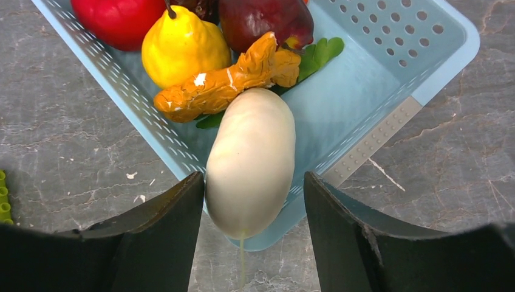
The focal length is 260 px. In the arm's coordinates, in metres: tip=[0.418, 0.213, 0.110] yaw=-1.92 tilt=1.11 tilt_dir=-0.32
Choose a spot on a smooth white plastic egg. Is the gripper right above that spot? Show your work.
Smooth white plastic egg: at (250, 155)
Spot straight below the gripper: (253, 176)
Offset right in the picture ≈ 0.000 m
Offset up in the picture ≈ 0.009 m
Picture right, in the arm's axes = (cos(yaw), sin(yaw)) = (cos(-1.92), sin(-1.92)) = (-0.342, -0.940)
Picture up, in the arm's axes = (-sin(yaw), cos(yaw)) = (0.940, -0.342)
Move = offset right * picture right + offset up * picture up = 0.000 * (-0.342, -0.940) + 0.009 * (0.940, -0.342) = (0.008, -0.003) m
Goal = tip + move = (0.418, 0.213) + (0.008, -0.003) = (0.426, 0.210) m
Distance to move = sqrt(0.008^2 + (-0.003)^2) = 0.009 m
Lined up (within 0.02 m)? 0.009 < 0.02, so yes
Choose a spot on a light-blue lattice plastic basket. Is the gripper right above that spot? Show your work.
Light-blue lattice plastic basket: at (395, 49)
Spot straight below the gripper: (253, 176)
Offset right in the picture ≈ 0.117 m
Offset up in the picture ≈ 0.112 m
Picture right, in the arm's axes = (cos(yaw), sin(yaw)) = (cos(-1.92), sin(-1.92)) = (-0.342, -0.940)
Picture up, in the arm's axes = (-sin(yaw), cos(yaw)) = (0.940, -0.342)
Move = offset right * picture right + offset up * picture up = 0.117 * (-0.342, -0.940) + 0.112 * (0.940, -0.342) = (0.065, -0.148) m
Goal = tip + move = (0.418, 0.213) + (0.065, -0.148) = (0.483, 0.065) m
Distance to move = sqrt(0.065^2 + (-0.148)^2) = 0.162 m
Lined up (within 0.02 m)? 0.162 >= 0.02, so no
